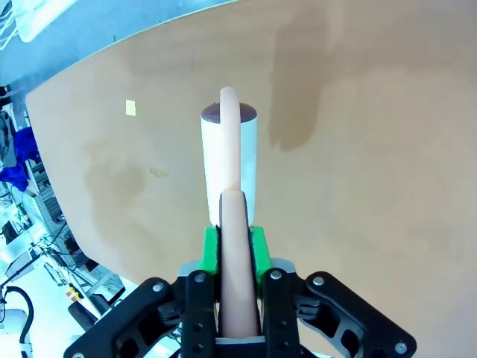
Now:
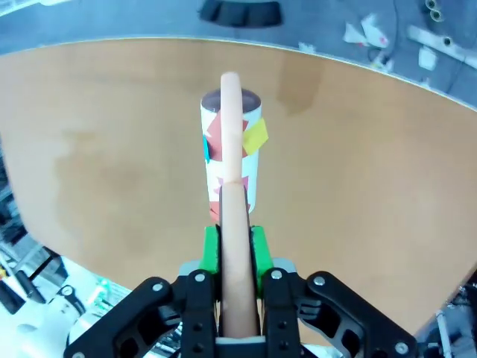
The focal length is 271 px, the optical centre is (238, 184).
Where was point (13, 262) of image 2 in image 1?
[87, 285]
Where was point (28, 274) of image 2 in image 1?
[108, 298]
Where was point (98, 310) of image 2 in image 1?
hidden
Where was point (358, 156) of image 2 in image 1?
[344, 99]
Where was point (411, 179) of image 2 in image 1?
[430, 116]
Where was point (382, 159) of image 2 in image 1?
[378, 95]
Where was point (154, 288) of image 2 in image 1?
on the gripper
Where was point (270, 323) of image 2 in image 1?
on the gripper
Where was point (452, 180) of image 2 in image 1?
out of view
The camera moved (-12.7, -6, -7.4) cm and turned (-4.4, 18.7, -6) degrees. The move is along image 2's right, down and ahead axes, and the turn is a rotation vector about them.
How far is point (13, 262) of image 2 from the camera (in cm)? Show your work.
Match in image 1: (87, 285)
Lens distortion: too large to triangulate
Estimated depth ≈ 146.5 cm
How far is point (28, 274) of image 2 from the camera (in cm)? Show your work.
Match in image 1: (108, 298)
Lens distortion: too large to triangulate
Estimated depth ≈ 205.9 cm
